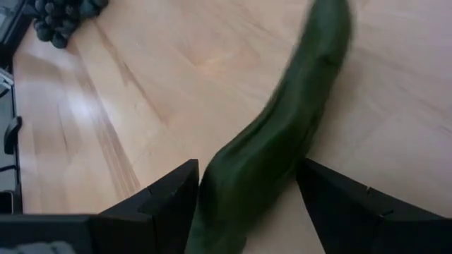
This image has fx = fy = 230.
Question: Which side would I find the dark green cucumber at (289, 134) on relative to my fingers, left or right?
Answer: Right

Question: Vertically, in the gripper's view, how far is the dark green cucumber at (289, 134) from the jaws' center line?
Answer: Up: 1.8 cm

